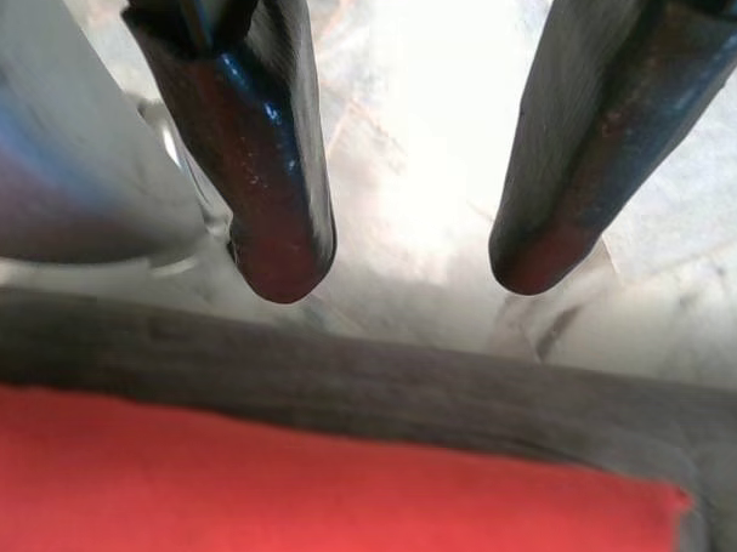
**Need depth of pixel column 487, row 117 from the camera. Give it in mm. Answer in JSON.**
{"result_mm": 658}

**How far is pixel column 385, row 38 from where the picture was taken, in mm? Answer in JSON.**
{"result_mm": 626}

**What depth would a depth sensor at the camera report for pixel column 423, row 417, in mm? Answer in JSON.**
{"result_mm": 304}

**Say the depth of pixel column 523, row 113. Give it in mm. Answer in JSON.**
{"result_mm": 75}

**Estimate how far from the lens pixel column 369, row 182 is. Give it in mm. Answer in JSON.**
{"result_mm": 653}

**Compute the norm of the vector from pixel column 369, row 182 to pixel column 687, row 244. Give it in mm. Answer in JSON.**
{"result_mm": 497}

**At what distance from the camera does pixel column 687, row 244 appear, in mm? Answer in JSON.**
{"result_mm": 721}

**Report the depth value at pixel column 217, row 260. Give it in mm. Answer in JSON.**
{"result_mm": 646}

